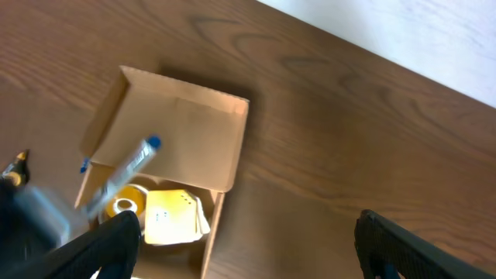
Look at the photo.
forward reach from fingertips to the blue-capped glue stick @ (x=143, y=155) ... 0.156 meters.
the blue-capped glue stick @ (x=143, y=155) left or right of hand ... Left.
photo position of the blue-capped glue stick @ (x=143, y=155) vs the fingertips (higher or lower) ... Higher.
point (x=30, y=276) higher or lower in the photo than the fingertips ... Lower.
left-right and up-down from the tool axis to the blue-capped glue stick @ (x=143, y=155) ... Left by 0.106 meters / down by 0.052 meters.
